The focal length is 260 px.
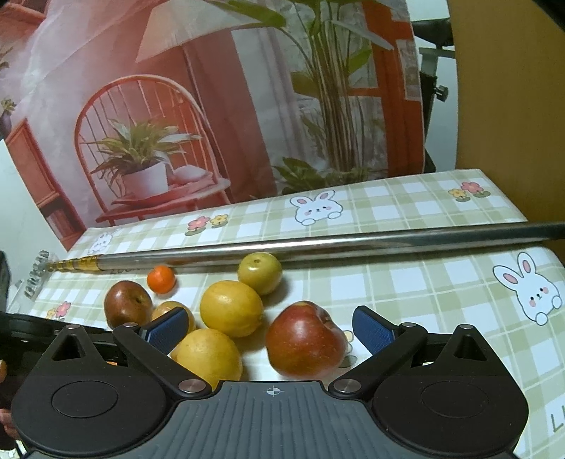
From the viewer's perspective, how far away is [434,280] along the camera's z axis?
237 millimetres

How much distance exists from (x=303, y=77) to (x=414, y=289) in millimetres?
468

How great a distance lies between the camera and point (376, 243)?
270mm

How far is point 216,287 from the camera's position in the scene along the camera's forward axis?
0.241m

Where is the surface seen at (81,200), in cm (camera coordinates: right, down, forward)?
(-60.3, -14.6, 67.0)

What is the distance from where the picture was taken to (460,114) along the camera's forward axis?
1.147 ft

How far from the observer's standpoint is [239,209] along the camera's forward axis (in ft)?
1.476

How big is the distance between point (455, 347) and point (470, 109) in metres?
0.477

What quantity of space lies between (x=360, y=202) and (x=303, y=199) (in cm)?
9.5

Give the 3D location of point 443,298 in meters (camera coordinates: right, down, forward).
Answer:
(0.171, 0.051, 0.219)

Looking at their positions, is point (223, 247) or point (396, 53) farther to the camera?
point (396, 53)

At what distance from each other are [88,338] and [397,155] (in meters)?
0.657

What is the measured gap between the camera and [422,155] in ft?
1.803

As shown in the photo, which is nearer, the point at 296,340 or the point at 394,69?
the point at 296,340

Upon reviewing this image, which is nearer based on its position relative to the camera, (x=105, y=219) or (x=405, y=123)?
(x=405, y=123)

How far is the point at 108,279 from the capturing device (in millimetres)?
389

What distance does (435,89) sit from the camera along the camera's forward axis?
1.961ft

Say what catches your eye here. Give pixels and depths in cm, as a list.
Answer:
- checked-cloth table (406, 282): 24.7 cm
